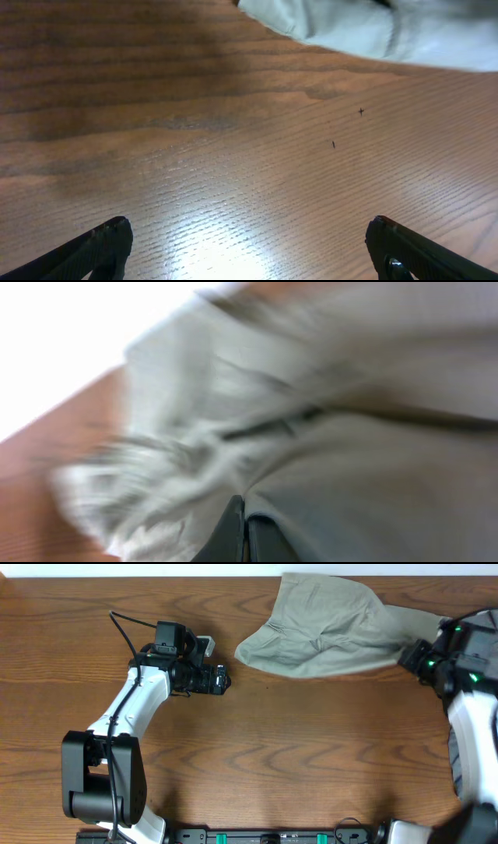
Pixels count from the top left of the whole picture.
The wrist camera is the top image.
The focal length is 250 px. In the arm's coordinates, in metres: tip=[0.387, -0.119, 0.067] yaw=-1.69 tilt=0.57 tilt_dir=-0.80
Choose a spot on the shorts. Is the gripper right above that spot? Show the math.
Shorts: pixel (373, 32)
Spot straight below the gripper: (206, 188)
Offset right in the picture ≈ 0.132 m
Offset up in the picture ≈ 0.119 m
Picture right, in the arm's axes = (cos(yaw), sin(yaw)) = (cos(-1.69), sin(-1.69)) = (-0.119, -0.993)
Picture up, in the arm's axes = (-sin(yaw), cos(yaw)) = (0.993, -0.119)
Move = offset right × picture right + offset up × picture up = 0.132 × (-0.119, -0.993) + 0.119 × (0.993, -0.119) = (0.102, -0.145) m
Goal = tip + move = (0.387, -0.119) + (0.102, -0.145) = (0.489, -0.264) m
Distance to move = √(0.102² + (-0.145)²) = 0.177 m
Lined up (within 0.02 m)? 0.177 ≥ 0.02, so no
